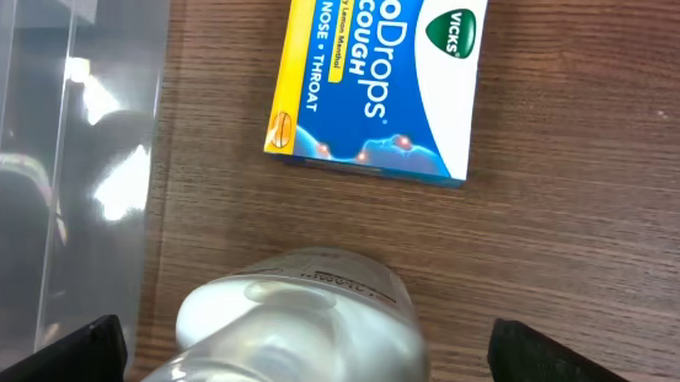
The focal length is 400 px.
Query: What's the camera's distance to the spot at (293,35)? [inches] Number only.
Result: 6.4
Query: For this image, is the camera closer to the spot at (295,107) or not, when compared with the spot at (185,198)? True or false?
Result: True
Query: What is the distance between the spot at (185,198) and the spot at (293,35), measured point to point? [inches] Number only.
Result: 3.7
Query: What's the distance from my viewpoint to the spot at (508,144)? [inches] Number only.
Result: 7.1
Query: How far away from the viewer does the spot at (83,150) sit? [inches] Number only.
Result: 7.9
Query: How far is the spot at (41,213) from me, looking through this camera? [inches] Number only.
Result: 7.9
